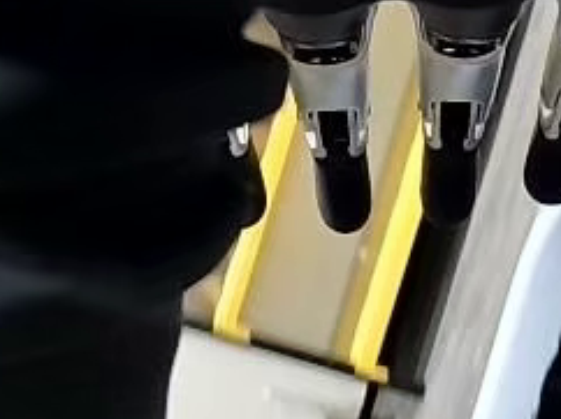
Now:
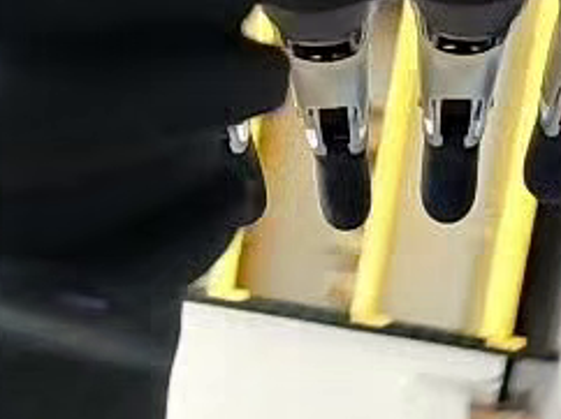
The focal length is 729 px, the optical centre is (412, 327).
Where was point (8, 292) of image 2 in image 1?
on the gripper
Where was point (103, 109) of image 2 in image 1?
on the gripper
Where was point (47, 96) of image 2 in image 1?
on the gripper
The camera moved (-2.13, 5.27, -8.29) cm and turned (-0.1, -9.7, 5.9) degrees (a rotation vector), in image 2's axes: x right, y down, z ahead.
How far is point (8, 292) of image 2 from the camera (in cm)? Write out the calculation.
In image 1: it moves with the camera, so can't triangulate
Depth by eye ≈ 5.7 cm
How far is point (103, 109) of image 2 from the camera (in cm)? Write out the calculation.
In image 1: it moves with the camera, so can't triangulate
Depth by eye ≈ 5.4 cm
